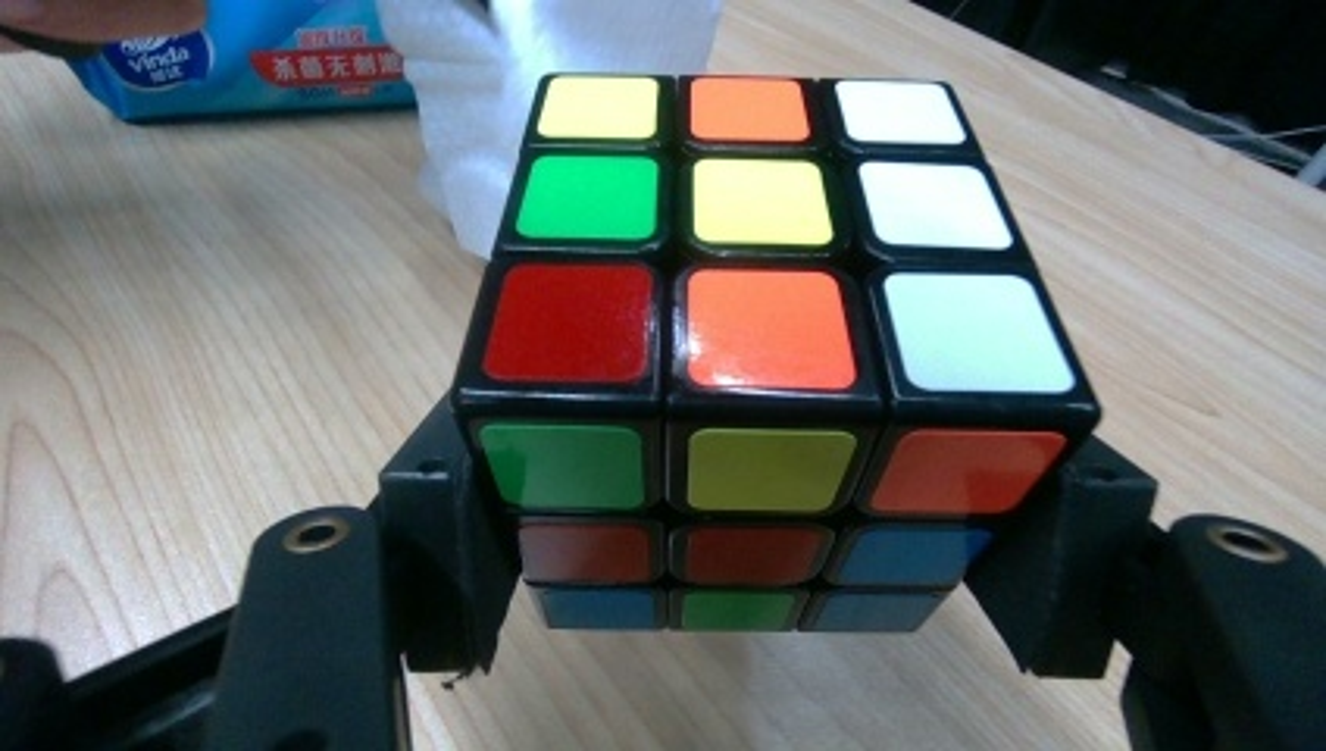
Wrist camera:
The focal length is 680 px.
If this photo were mirrored left-to-right, would the wipe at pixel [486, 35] appear on the left or right of the scrambled puzzle cube at pixel [770, 392]?
A) right B) left
A)

If someone denied that the scrambled puzzle cube at pixel [770, 392] is nearer the camera than the wipe, would they be wrong or right?
A) right B) wrong
B)

If the scrambled puzzle cube at pixel [770, 392] and the wipe were both pushed leftward across the camera's view, which of the scrambled puzzle cube at pixel [770, 392] or the wipe would be in the lead?
A) the scrambled puzzle cube B) the wipe
B)

Scanning the photo from top to bottom, which of the scrambled puzzle cube at pixel [770, 392] or the wipe would you reach first?
A) the scrambled puzzle cube B) the wipe
B)

